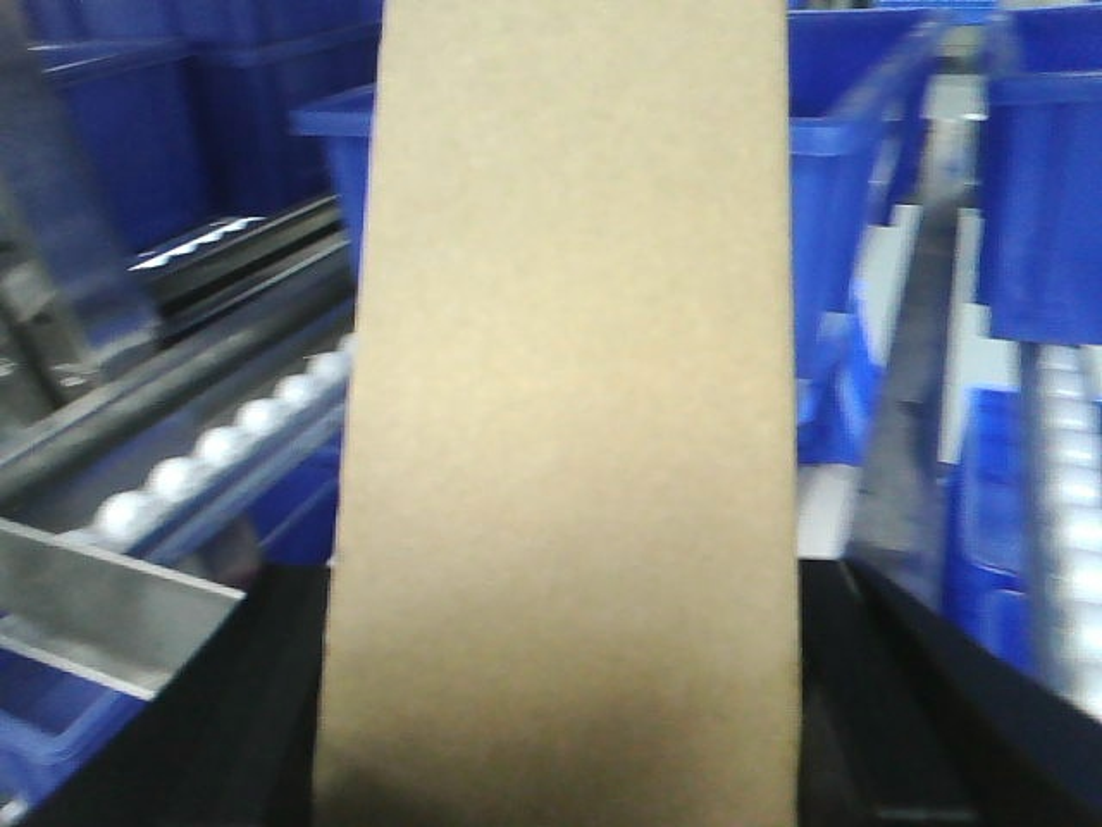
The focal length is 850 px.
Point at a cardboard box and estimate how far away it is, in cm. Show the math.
Pixel: (567, 347)
Endpoints: (348, 413), (794, 413)
Span in pixels = 794 - 348 = 446 px
Physical span ~ 4.6 cm
Depth = focal length * physical span / span in pixels = 850 * 4.6 / 446 = 8.8 cm
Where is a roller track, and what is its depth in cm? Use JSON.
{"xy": [209, 448], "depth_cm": 52.5}
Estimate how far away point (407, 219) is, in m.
0.09
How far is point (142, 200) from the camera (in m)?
0.78
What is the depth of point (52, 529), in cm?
48.1
